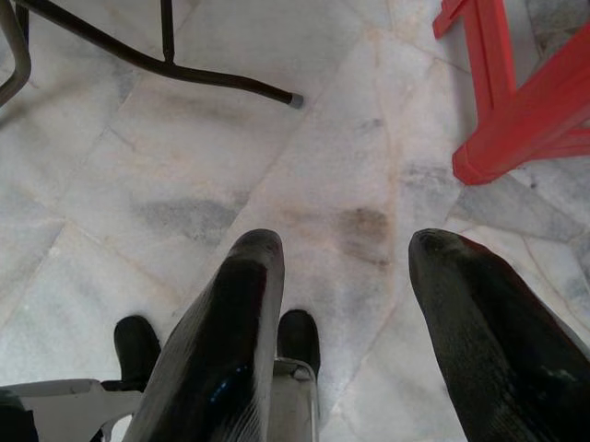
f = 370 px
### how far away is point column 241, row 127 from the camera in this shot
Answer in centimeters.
71.4

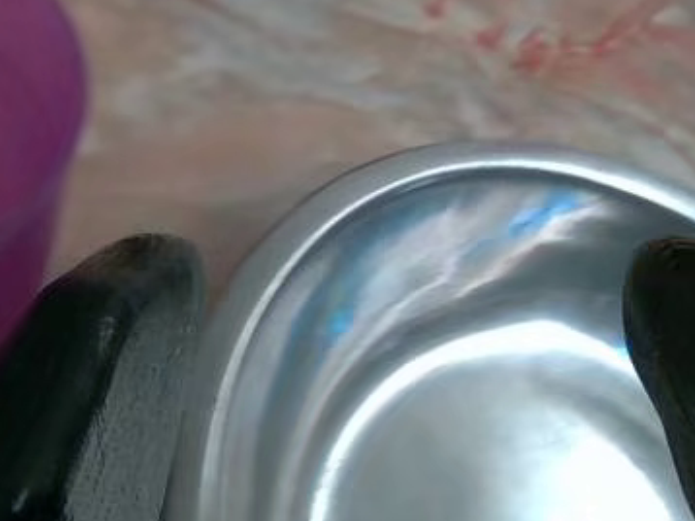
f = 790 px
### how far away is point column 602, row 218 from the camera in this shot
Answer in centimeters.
18.6

